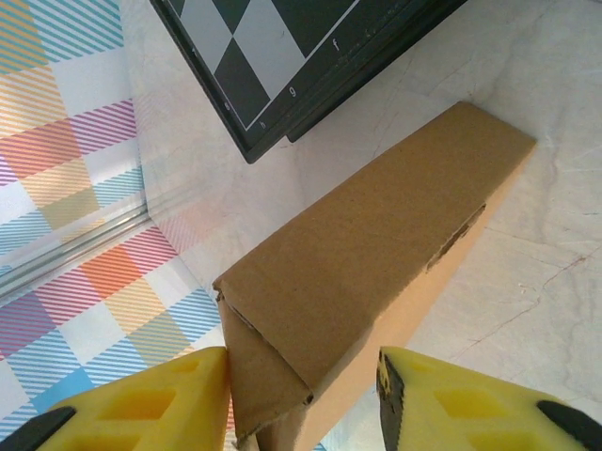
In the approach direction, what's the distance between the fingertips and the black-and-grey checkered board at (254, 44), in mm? 144 mm.
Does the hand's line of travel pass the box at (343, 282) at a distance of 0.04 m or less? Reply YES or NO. YES.
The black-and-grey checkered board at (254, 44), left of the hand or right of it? Left.
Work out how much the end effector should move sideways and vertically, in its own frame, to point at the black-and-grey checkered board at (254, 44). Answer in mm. Left 24 mm, then up 73 mm.
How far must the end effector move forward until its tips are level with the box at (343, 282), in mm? 14 mm.
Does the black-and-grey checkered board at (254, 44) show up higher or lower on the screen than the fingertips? Higher.
